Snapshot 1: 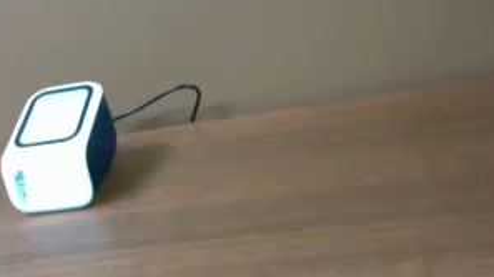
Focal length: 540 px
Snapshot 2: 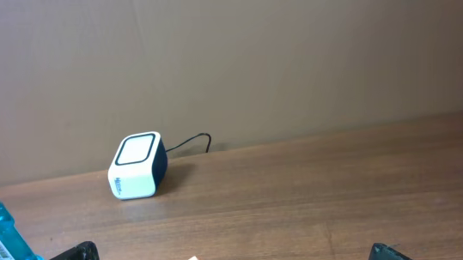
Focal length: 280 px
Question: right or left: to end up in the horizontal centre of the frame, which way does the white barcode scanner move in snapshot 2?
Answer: right

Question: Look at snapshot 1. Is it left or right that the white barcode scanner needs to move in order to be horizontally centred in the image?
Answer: right

